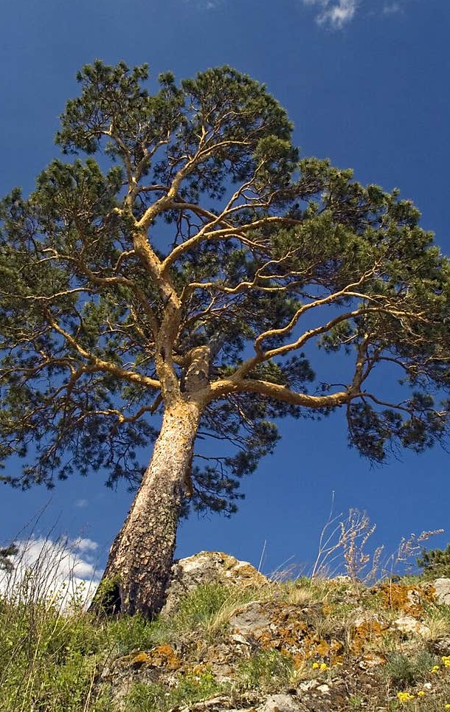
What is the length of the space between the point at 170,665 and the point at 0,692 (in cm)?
177

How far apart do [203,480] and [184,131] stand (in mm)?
7472

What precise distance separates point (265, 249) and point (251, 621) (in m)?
7.18

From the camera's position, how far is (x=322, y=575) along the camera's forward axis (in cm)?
701

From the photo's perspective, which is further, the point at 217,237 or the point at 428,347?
the point at 217,237

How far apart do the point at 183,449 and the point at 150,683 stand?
4.19 meters

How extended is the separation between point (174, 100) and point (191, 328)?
4.54 m

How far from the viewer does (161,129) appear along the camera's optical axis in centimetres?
1201

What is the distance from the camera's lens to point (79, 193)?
30.4 ft

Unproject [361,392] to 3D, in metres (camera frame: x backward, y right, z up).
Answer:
(-11.01, 2.64, -0.71)

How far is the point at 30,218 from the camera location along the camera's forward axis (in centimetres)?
975

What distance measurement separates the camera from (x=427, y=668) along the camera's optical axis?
3955 mm

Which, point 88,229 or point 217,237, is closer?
point 88,229

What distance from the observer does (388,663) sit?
163 inches

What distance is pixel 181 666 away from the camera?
5169 mm

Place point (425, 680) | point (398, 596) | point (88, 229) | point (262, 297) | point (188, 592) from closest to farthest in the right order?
point (425, 680) → point (398, 596) → point (188, 592) → point (88, 229) → point (262, 297)

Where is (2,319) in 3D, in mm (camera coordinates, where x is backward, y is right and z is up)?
(-10063, -3853, 636)

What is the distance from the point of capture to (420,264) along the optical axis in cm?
893

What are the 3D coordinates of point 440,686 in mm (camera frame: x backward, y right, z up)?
(-3604, 1398, -2139)

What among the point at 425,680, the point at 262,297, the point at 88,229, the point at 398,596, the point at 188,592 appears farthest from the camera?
the point at 262,297

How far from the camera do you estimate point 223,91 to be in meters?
11.8

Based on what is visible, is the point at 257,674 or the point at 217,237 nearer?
the point at 257,674

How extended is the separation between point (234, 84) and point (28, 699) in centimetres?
1108
